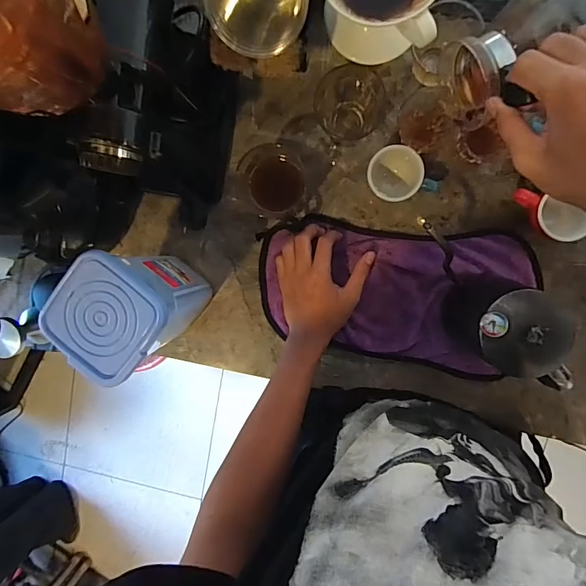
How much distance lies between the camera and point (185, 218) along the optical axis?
0.535 m

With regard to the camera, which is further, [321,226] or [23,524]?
[23,524]

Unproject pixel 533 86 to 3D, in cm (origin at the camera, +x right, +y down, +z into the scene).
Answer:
(16.7, -14.4, 28.0)

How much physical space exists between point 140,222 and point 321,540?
46.5cm

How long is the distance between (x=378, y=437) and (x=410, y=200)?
0.302 metres

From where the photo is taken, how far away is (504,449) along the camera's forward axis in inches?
15.70

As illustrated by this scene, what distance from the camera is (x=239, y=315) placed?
0.562 m

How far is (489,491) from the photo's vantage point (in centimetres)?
29.4

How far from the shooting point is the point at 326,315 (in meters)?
0.495

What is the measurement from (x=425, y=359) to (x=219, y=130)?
40.1cm

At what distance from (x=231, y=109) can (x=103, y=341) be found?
0.327 m

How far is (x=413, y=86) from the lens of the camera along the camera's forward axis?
509mm

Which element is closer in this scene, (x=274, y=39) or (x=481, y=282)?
(x=274, y=39)

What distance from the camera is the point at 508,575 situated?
211 mm

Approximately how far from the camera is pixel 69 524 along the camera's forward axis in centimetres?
158.2

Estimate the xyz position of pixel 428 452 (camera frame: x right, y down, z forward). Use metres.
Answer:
(0.112, 0.132, 0.333)

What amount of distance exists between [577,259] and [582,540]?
37.1 centimetres

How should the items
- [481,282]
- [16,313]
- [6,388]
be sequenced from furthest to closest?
[6,388], [16,313], [481,282]

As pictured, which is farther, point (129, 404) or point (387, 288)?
point (129, 404)

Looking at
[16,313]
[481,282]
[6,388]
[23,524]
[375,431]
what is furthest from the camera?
[6,388]

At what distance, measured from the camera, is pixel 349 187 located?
1.730 ft

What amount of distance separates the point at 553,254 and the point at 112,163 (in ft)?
1.707

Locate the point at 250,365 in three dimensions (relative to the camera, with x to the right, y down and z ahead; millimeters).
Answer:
(-61, 104, 572)
